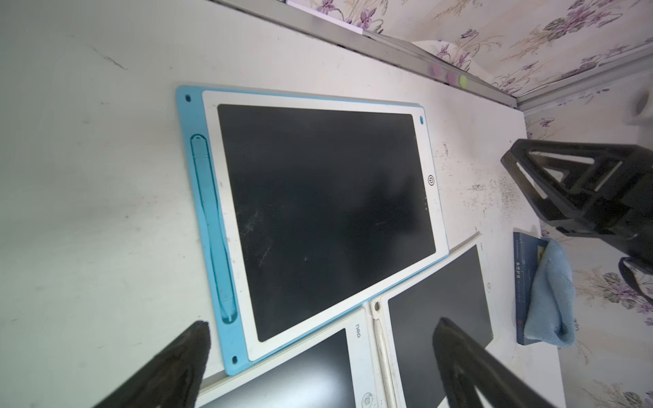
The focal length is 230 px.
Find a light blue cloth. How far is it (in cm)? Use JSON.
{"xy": [549, 326], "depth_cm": 37.5}
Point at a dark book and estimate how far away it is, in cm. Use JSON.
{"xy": [529, 245], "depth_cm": 44.6}
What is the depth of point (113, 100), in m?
0.14
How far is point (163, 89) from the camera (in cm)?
15.4
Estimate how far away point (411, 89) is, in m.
0.30
